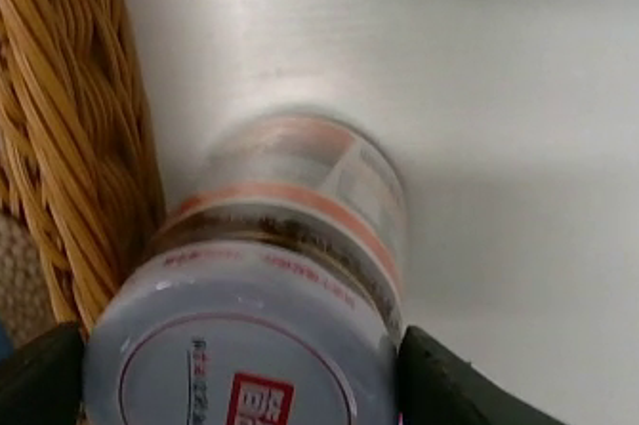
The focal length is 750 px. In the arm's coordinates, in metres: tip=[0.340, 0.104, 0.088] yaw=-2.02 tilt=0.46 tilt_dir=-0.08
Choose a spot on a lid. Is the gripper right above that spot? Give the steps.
Lid: at (245, 408)
Spot straight below the gripper: (241, 330)
Offset right in the picture: about 0.003 m
Offset up in the picture: about -0.007 m
Picture right, in the arm's axes = (cos(yaw), sin(yaw)) = (cos(-2.02), sin(-2.02)) = (-0.434, -0.901)
Picture up, in the arm's axes = (-sin(yaw), cos(yaw)) = (0.901, -0.434)
Move = offset right * picture right + offset up * picture up = 0.003 * (-0.434, -0.901) + (-0.007) * (0.901, -0.434) = (-0.008, 0.000) m
Goal = tip + move = (0.340, 0.104) + (-0.008, 0.000) = (0.332, 0.104) m
Length of the move = sqrt((-0.008)^2 + 0.000^2) = 0.008 m
Lined up (within 0.02 m)? 0.008 < 0.02, so yes
